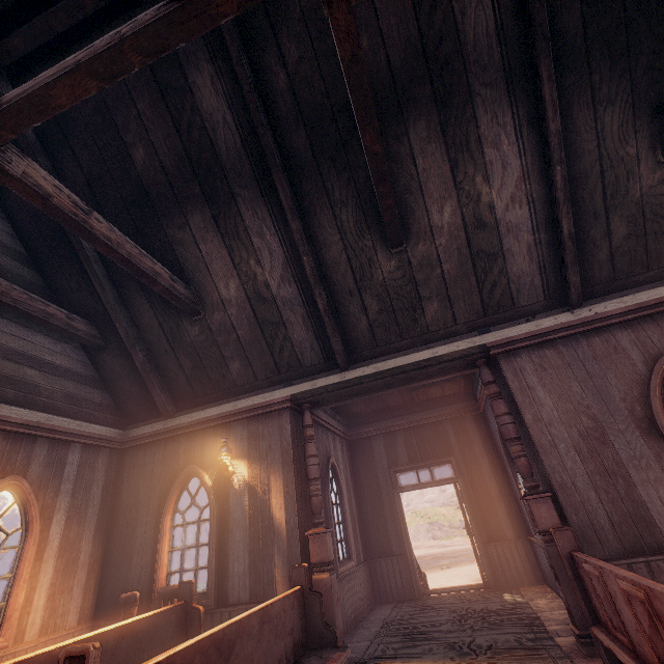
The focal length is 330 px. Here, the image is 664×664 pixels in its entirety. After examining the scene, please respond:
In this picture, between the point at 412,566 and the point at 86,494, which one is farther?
the point at 412,566

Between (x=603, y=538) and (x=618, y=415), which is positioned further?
(x=618, y=415)

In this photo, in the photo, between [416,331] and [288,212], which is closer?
[288,212]

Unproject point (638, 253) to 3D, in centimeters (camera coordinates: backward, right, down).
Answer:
(-525, 484, -124)

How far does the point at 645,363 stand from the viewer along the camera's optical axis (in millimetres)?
4832

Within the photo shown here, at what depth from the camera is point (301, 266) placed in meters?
5.96

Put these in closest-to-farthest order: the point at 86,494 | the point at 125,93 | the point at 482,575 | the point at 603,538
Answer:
the point at 603,538, the point at 125,93, the point at 86,494, the point at 482,575

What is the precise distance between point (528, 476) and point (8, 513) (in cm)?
4348

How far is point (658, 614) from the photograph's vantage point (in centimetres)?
200

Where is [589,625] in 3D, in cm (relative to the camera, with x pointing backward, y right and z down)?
(-320, 249, 283)

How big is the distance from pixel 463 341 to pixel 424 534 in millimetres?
30247

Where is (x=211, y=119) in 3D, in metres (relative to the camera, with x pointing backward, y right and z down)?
(-5.41, -1.97, -3.45)

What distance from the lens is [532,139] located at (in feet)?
16.3

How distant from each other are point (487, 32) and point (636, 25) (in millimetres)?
1902

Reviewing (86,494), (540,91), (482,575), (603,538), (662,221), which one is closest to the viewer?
(603,538)

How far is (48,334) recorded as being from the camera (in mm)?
6496

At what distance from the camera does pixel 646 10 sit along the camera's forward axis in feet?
14.3

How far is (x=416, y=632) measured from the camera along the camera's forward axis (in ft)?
17.5

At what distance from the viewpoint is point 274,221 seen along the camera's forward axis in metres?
5.78

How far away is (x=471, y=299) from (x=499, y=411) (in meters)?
1.91

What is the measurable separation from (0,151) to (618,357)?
8.39 meters

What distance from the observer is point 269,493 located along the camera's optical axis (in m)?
5.78

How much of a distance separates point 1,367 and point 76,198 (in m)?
3.43
